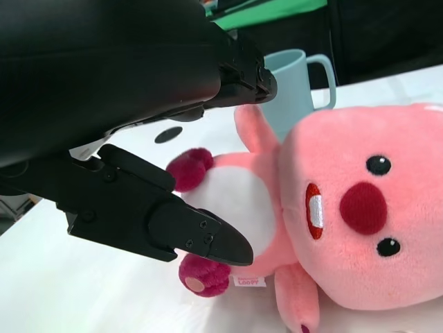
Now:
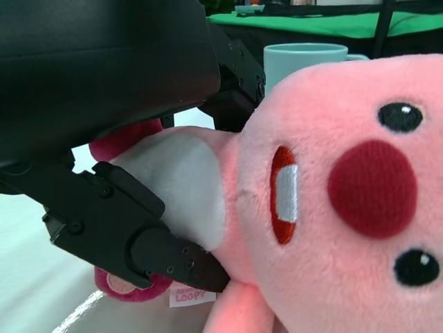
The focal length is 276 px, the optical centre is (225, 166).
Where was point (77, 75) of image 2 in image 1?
on the gripper
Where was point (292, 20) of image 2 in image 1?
[249, 13]
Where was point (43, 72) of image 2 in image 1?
on the gripper
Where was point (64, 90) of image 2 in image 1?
on the gripper
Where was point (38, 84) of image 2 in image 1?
on the gripper
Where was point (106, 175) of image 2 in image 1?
on the gripper
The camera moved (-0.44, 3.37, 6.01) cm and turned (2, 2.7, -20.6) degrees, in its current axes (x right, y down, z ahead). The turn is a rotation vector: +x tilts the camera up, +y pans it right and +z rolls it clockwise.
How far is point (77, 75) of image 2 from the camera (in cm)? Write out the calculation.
In image 1: it moves with the camera, so can't triangulate
Estimated depth ≈ 5.7 cm
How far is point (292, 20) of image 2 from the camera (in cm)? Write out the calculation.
In image 1: (249, 13)
Lens distortion: small
Corrected for the turn = (249, 13) rotated by (-2, -2.7, 20.6) degrees = (285, 42)
Shift in y = 42 − 20 = 22 px
Pixels from centre = 42 − 166 = -124 px
Depth = (focal length × move down − pixels from centre × move ahead) / shift = (276 × 3.37 − (-124) × 6.01) / 22 = (930.12 − (-745.24)) / 22 = 1675.36 / 22 = 76.2 cm
